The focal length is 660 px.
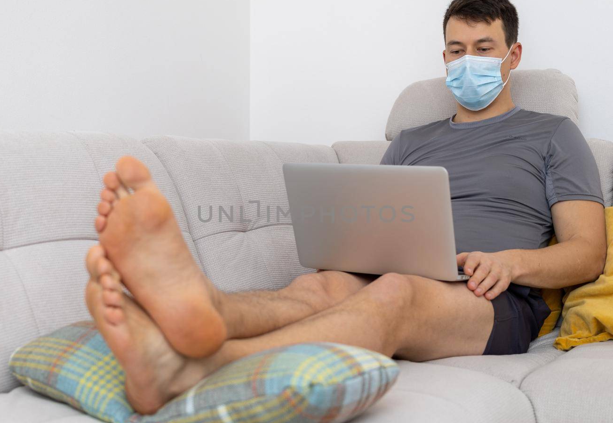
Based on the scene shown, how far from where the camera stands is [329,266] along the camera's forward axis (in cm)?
150

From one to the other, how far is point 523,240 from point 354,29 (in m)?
1.38

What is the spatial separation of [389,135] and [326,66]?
0.70m

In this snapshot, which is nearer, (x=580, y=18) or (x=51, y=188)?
(x=51, y=188)

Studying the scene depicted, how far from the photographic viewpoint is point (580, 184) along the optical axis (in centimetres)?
169

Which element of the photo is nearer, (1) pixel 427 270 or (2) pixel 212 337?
(2) pixel 212 337

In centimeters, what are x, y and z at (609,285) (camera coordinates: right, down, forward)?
(73, 18, 158)

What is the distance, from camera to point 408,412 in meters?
1.02

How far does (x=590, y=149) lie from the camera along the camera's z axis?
1789 mm

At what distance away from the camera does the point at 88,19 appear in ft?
7.14

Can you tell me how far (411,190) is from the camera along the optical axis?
125cm

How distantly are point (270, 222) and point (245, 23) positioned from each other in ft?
4.62

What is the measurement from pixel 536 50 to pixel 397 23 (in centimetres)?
57

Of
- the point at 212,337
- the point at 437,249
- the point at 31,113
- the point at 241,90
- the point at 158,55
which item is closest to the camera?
the point at 212,337

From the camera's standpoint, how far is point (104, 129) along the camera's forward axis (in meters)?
2.26

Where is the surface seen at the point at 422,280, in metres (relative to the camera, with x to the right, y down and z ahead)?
(0.24, 0.14, 1.35)

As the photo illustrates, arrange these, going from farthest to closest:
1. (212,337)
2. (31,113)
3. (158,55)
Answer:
1. (158,55)
2. (31,113)
3. (212,337)

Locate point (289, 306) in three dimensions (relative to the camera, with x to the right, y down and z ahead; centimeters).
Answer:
(-3, 18, 123)

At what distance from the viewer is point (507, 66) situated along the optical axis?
6.40 feet

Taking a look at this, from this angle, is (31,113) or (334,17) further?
(334,17)

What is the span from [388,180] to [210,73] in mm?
1658

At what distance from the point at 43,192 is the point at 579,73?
5.79 feet

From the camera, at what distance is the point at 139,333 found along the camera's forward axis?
0.89 meters
